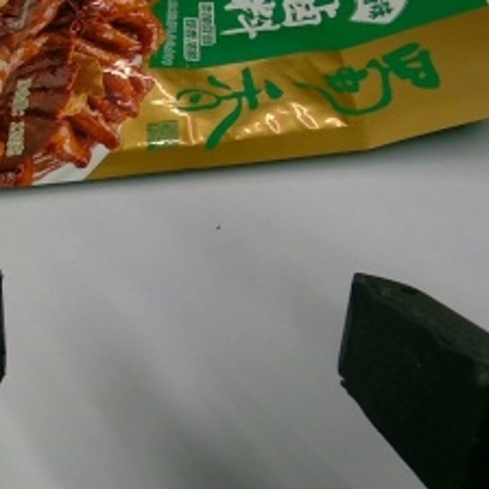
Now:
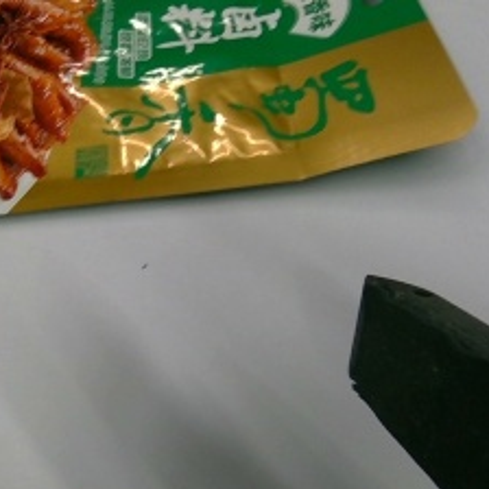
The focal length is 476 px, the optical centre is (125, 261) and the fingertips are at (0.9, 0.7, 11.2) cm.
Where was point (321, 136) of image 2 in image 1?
[387, 110]
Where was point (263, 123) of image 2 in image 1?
[327, 99]
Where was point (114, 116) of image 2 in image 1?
[183, 95]
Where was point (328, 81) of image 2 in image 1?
[390, 62]
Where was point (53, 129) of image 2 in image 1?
[124, 106]
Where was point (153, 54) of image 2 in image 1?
[218, 39]
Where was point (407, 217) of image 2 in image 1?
[473, 182]
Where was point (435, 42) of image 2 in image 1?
out of view
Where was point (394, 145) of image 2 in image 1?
[459, 115]
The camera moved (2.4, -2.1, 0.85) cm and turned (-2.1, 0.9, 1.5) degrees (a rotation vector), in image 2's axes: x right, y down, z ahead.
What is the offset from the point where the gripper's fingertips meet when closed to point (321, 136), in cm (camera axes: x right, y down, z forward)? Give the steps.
Same point in image 1: (387, 110)
Lens distortion: small
Without the rotation = (387, 110) rotated by (2.1, -0.9, -1.5) degrees = (376, 85)
Shift in x = 376 - 321 = 55 px
Pixels from centre = 376 - 125 = 251 px
Depth = (focal length × move right - pixels from centre × move ahead) / shift = (476 × 2.4 - 251 × 0.85) / 55 = (1142.4 - 213.35) / 55 = 929.05 / 55 = 16.9 cm
Right of the camera = (x - centre x) × depth / focal length = (321 - 125) × 16.9 / 476 = 7.0 cm
Down from the camera = (y - centre y) × depth / focal length = (136 - 261) × 16.9 / 476 = -4.4 cm
Offset = (right, down, depth) - fingertips = (7.0, -4.4, 16.9) - (0.9, 0.7, 11.2) = (6.1, -5.1, 5.7) cm
Is that point where the fingertips would close? no
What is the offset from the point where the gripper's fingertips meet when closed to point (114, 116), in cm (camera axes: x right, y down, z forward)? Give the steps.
Same point in image 1: (183, 95)
Lens distortion: small
Without the rotation = (183, 95) rotated by (2.1, -0.9, -1.5) degrees = (172, 74)
Shift in x = 172 - 114 = 58 px
Pixels from centre = 172 - 125 = 47 px
Depth = (focal length × move right - pixels from centre × move ahead) / shift = (476 × 2.4 - 47 × 0.85) / 58 = (1142.4 - 39.95) / 58 = 1102.45 / 58 = 19.0 cm
Right of the camera = (x - centre x) × depth / focal length = (114 - 125) × 19.0 / 476 = -0.4 cm
Down from the camera = (y - centre y) × depth / focal length = (116 - 261) × 19.0 / 476 = -5.8 cm
Offset = (right, down, depth) - fingertips = (-0.4, -5.8, 19.0) - (0.9, 0.7, 11.2) = (-1.3, -6.5, 7.8) cm
Is that point where the fingertips would close? no
